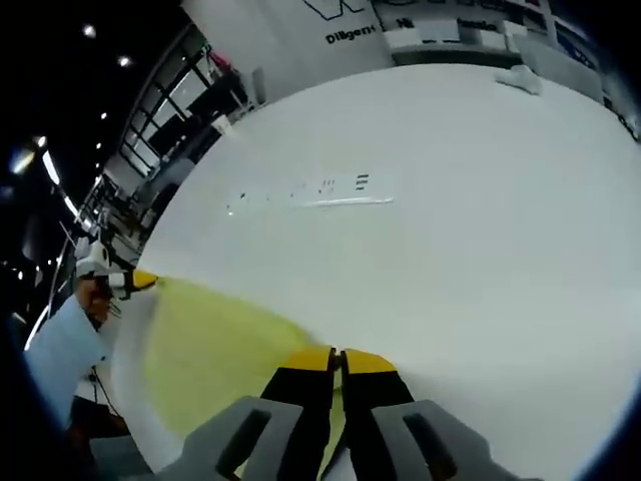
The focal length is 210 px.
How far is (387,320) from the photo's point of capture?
143mm

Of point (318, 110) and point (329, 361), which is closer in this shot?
point (329, 361)

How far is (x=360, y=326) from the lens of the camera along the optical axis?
0.149 metres

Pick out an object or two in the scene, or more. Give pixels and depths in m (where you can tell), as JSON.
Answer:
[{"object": "table", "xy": [481, 251], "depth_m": 0.137}, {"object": "garment", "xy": [211, 352], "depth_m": 0.166}, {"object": "pale sleeve", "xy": [60, 352]}]

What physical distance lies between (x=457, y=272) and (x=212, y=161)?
0.690 meters

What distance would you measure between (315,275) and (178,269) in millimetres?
284

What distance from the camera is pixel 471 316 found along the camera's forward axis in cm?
11.9

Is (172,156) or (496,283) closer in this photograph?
(496,283)

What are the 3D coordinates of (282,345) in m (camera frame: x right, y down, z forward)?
(-0.039, 0.072, 0.148)

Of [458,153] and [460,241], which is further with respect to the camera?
[458,153]

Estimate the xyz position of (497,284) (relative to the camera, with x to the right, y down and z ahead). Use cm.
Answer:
(12.0, 2.4, 12.1)

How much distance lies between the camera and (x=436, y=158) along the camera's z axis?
0.202 m

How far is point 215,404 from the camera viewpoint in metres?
0.129

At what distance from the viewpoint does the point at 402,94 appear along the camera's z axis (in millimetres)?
322

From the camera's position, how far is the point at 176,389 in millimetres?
147

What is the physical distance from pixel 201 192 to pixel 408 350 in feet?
1.733

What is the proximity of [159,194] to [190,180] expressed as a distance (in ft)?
6.806

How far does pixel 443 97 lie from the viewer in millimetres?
272
